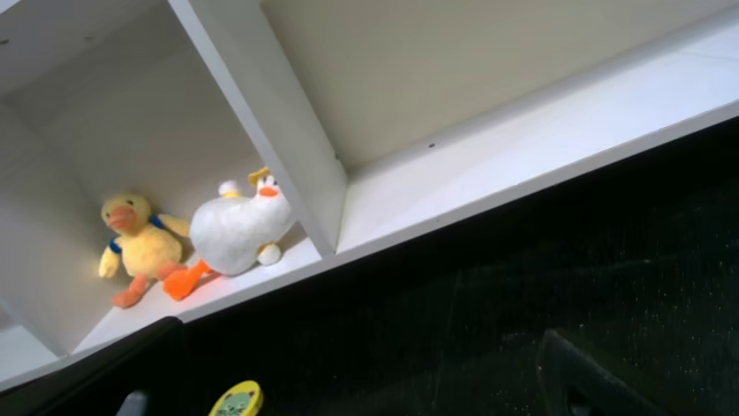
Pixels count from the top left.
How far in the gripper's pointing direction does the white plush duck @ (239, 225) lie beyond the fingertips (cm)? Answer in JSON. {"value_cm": 22.3}
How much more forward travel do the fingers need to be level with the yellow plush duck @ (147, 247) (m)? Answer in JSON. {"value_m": 0.291}
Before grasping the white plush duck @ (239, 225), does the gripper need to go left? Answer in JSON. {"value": true}
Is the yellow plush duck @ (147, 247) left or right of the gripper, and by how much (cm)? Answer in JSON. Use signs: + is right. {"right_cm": -26.5}
